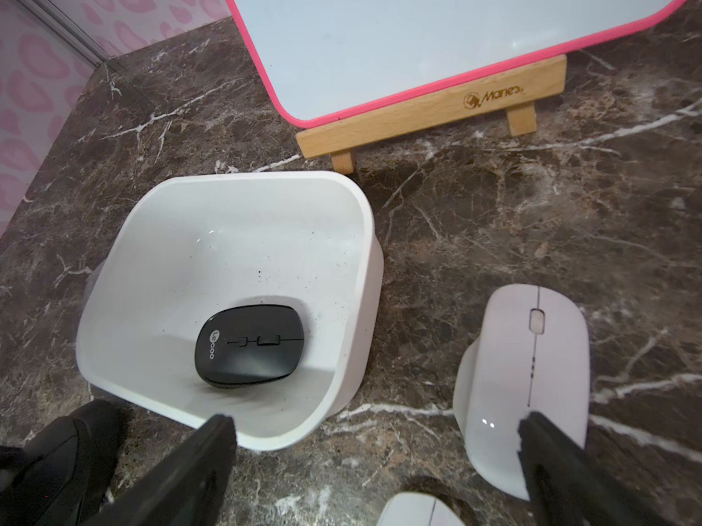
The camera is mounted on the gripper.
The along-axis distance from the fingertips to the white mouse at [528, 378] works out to 0.054 meters.
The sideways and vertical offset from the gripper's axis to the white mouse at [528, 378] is 0.083 meters right and 0.034 meters down.
